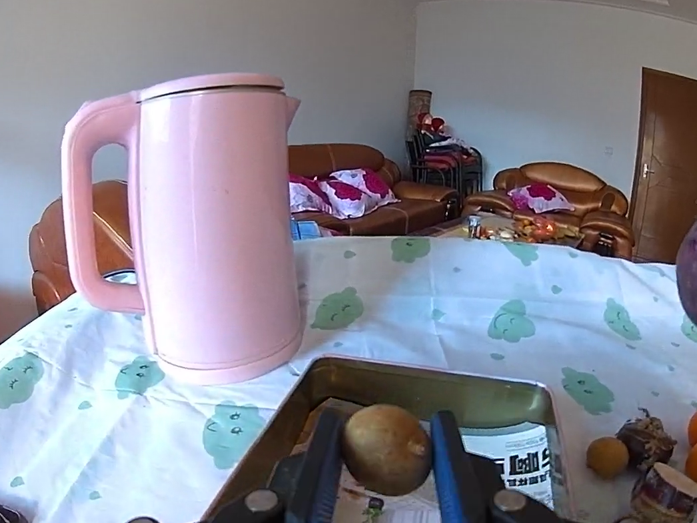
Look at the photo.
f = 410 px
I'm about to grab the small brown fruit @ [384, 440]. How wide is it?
2.3 centimetres
